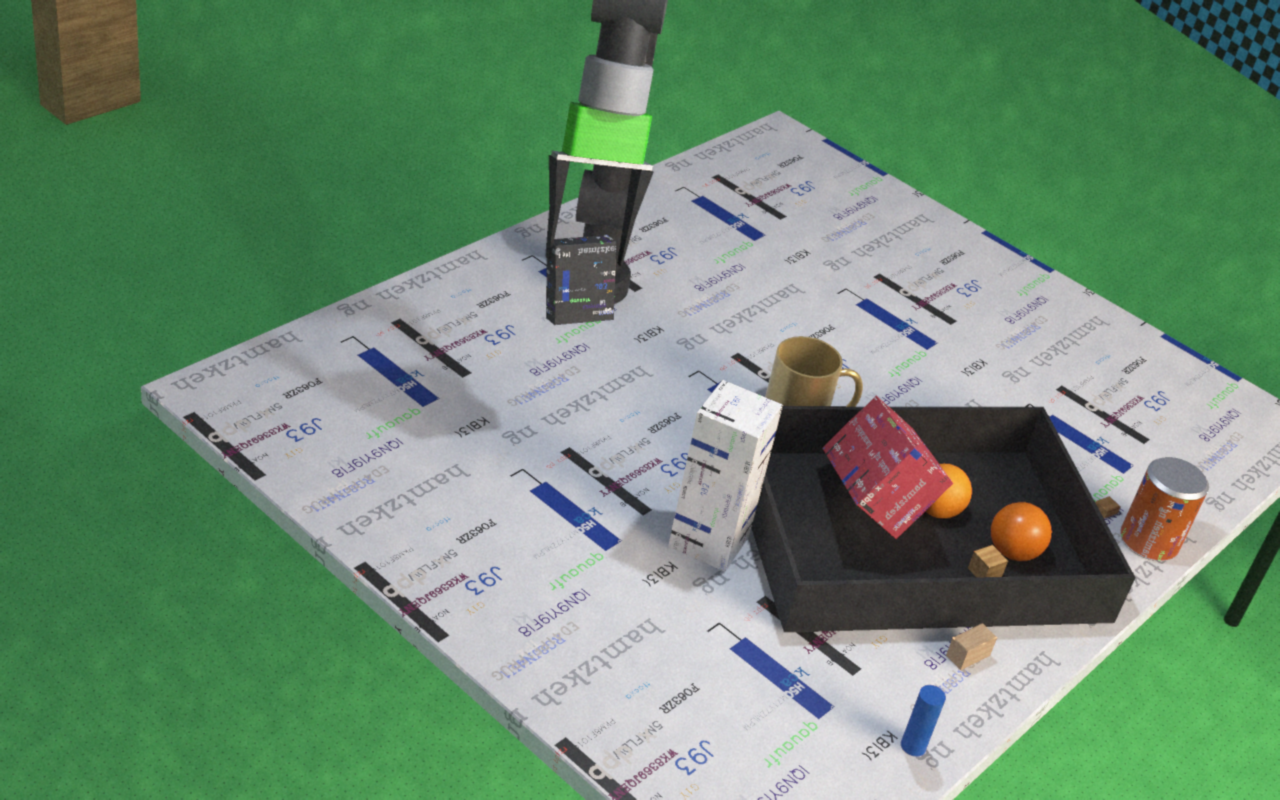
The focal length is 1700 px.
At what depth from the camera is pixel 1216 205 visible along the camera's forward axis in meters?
4.15

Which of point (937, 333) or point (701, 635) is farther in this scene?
point (937, 333)

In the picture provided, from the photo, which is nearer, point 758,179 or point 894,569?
point 894,569

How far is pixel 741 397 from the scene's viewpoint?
6.091ft

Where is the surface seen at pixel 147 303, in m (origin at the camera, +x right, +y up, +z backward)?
(-0.943, 0.185, -3.250)

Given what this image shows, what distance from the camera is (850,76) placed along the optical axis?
4.39 meters

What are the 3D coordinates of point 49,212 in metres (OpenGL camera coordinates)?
(-1.194, 0.379, -3.431)

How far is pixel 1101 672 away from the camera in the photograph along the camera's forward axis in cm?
285.4

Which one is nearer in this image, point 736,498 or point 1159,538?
point 736,498

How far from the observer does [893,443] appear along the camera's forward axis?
1941mm

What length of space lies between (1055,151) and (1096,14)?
885mm

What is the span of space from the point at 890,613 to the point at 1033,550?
21.5 cm

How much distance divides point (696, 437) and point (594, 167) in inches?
20.21

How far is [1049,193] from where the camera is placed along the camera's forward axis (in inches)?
160.44

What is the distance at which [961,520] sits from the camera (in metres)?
2.06

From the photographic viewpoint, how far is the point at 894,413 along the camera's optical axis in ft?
6.71

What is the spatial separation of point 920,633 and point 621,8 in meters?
0.76

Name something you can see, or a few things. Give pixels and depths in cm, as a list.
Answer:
- can (1164,508): 200.4 cm
- box (581,280): 189.3 cm
